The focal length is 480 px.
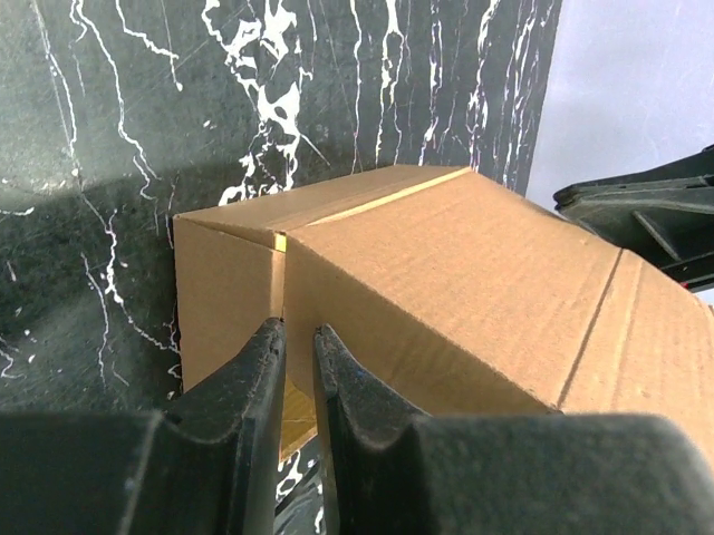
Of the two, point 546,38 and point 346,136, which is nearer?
point 346,136

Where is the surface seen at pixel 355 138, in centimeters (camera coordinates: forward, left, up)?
(26.9, 0.2, 7.1)

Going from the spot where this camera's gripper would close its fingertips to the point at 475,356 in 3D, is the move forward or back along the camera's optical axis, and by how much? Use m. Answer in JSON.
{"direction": "back", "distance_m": 0.019}

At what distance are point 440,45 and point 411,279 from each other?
23.6cm

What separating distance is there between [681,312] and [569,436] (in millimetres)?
221

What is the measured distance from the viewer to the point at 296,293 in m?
0.155

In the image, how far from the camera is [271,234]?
15.1cm

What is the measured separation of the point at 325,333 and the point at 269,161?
11.1 centimetres

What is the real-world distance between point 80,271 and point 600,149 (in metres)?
0.638

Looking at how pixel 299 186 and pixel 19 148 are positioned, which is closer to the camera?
pixel 19 148

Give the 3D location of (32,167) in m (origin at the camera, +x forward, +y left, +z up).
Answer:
(0.126, 0.091, 0.028)

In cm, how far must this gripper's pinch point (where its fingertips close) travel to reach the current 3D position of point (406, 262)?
4.2

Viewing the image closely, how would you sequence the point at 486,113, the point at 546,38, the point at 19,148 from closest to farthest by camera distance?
1. the point at 19,148
2. the point at 486,113
3. the point at 546,38

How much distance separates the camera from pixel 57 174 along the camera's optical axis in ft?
0.433

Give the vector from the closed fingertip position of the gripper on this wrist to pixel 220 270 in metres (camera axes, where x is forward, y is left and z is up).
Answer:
(0.017, 0.029, 0.018)

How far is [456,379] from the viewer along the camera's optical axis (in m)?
0.132

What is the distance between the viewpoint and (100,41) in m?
0.133

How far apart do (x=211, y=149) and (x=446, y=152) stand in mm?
246

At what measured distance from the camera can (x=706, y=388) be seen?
165 mm

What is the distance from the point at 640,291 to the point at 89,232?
0.729 feet

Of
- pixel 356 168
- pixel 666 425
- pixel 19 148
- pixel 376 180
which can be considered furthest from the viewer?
pixel 356 168

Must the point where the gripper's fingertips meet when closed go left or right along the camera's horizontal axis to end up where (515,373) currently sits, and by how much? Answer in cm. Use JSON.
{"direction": "right", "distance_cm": 5.9}

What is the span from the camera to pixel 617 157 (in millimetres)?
625

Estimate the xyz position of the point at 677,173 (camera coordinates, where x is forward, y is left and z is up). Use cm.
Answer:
(25.7, -15.9, 4.7)

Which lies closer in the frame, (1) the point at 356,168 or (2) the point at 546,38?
(1) the point at 356,168

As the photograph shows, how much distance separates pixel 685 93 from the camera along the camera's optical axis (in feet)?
1.876

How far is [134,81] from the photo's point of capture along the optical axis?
0.146 meters
